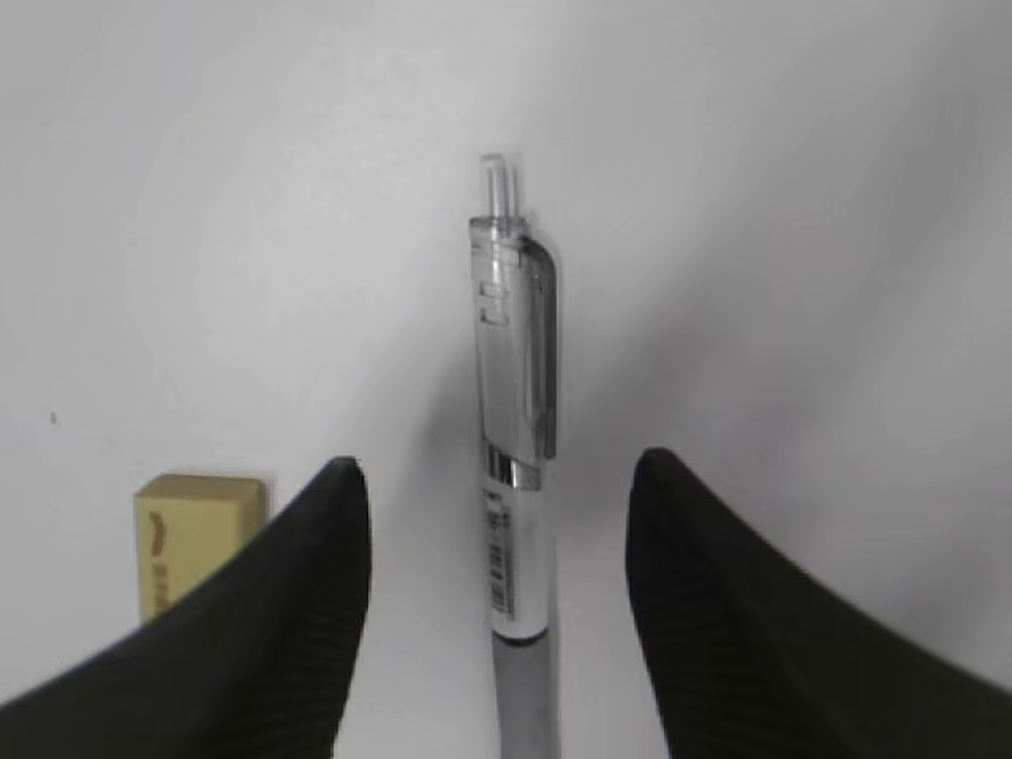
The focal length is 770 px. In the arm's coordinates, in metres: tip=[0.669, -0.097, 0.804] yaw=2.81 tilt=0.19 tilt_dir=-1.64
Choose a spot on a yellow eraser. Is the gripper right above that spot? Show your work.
Yellow eraser: pixel (195, 521)
Where the gripper would land: (506, 437)
Error right in the image: about -0.060 m
Error up in the image: about -0.015 m
Image right, in the arm's axes = (cos(yaw), sin(yaw)) = (cos(2.81), sin(2.81)) = (-0.946, 0.326)
Image up, in the arm's axes = (-sin(yaw), cos(yaw)) = (-0.326, -0.946)
Move = error right * image right + error up * image up = -0.060 * (-0.946, 0.326) + (-0.015) * (-0.326, -0.946) = (0.062, -0.005) m
Target = tip + move = (0.669, -0.097) + (0.062, -0.005) = (0.731, -0.102) m
Distance to move = sqrt(0.062^2 + (-0.005)^2) = 0.062 m
Lined up (within 0.02 m)? 0.062 >= 0.02, so no
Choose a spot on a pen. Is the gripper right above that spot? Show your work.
Pen: pixel (511, 268)
Where the gripper would land: (506, 437)
Error right in the image: about 0.001 m
Error up in the image: about 0.033 m
Image right, in the arm's axes = (cos(yaw), sin(yaw)) = (cos(2.81), sin(2.81)) = (-0.946, 0.326)
Image up, in the arm's axes = (-sin(yaw), cos(yaw)) = (-0.326, -0.946)
Move = error right * image right + error up * image up = 0.001 * (-0.946, 0.326) + 0.033 * (-0.326, -0.946) = (-0.012, -0.031) m
Target = tip + move = (0.669, -0.097) + (-0.012, -0.031) = (0.657, -0.128) m
Distance to move = sqrt((-0.012)^2 + (-0.031)^2) = 0.033 m
Lined up (within 0.02 m)? 0.033 >= 0.02, so no
